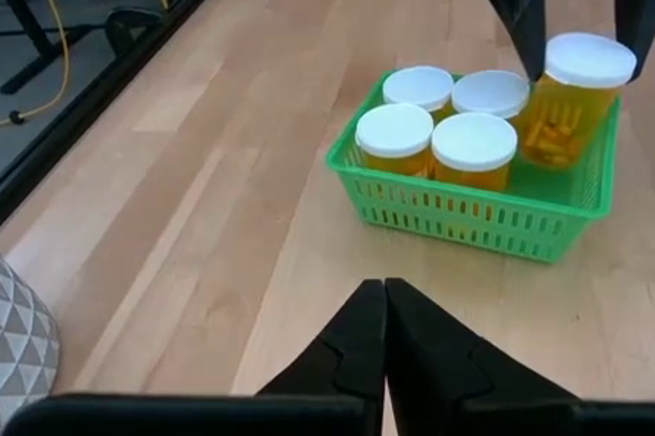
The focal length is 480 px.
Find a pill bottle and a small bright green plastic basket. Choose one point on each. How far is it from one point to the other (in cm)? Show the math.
Pill bottle: pixel (591, 62), depth ≈ 24.9 cm
Small bright green plastic basket: pixel (525, 222), depth ≈ 25.4 cm
Gap across the image ≈ 9.1 cm
Depth gap = 25.4 − 24.9 = 0.5 cm
Distance = √(gap across the image² + depth gap²) = √(9.1² + 0.5²) = 9.1 cm
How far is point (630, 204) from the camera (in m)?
0.300
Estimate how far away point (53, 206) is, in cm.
38.1
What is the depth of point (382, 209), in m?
0.292
